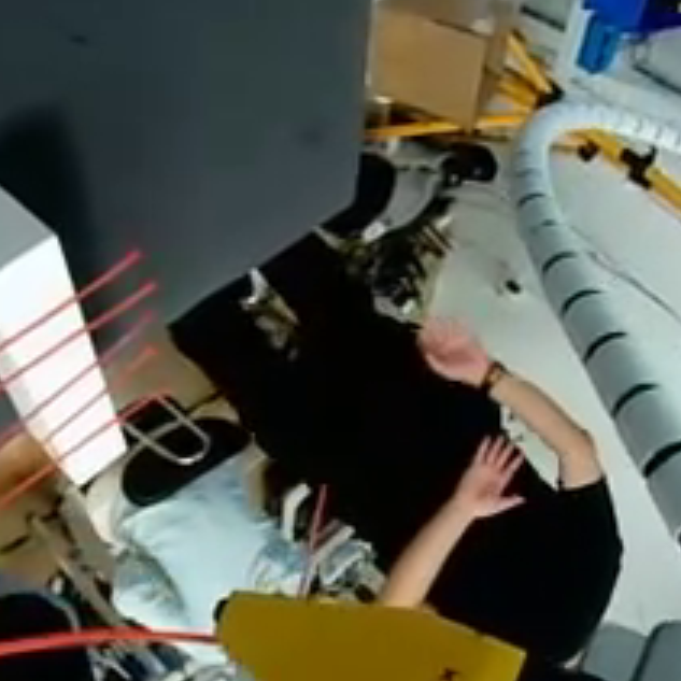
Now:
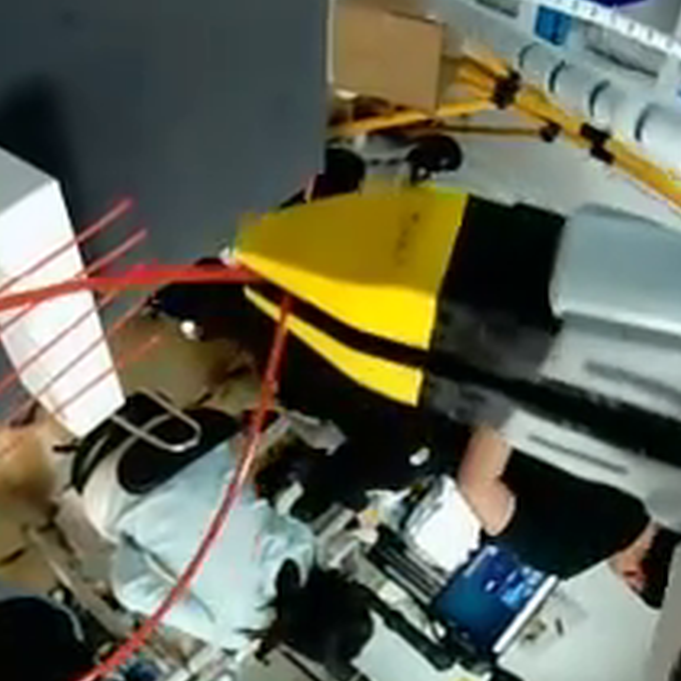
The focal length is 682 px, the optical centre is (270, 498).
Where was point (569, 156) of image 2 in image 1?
[606, 177]
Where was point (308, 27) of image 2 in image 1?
[346, 50]
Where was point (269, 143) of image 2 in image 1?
[297, 172]
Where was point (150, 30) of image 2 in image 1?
[172, 53]
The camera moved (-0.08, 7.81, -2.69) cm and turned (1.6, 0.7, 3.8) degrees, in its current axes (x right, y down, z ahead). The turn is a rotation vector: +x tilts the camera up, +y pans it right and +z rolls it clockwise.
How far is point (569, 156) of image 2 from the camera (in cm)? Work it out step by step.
In image 1: (606, 177)
Lens distortion: too large to triangulate
Estimated depth ≈ 199.0 cm
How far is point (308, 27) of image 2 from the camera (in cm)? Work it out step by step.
In image 1: (346, 50)
Lens distortion: too large to triangulate
Estimated depth ≈ 63.8 cm
